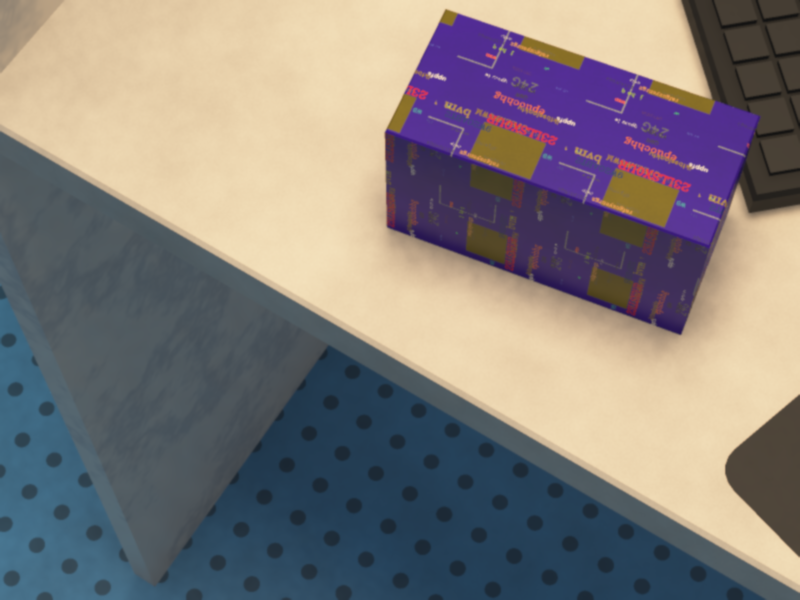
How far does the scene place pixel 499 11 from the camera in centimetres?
79.9

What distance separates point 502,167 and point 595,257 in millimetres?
57

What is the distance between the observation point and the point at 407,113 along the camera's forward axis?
0.683 meters

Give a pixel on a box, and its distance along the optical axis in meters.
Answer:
(563, 169), 0.672 meters

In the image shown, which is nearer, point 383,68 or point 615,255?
point 615,255

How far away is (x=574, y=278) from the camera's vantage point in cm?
72.1

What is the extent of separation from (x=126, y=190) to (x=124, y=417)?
404 mm

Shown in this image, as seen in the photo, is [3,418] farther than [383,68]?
Yes

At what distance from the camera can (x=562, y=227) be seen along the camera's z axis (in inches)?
27.10

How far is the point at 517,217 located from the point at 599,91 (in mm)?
59

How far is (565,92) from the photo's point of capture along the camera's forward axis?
68.7cm

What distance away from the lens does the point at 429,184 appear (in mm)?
701

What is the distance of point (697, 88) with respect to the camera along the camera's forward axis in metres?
0.780

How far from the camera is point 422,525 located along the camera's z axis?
1.408 m

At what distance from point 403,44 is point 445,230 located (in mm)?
107

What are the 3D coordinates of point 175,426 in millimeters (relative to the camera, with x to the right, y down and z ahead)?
(-157, 89, 1237)

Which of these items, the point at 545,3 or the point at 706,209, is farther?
the point at 545,3

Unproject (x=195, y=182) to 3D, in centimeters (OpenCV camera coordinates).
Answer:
(-8.8, -5.1, 76.0)
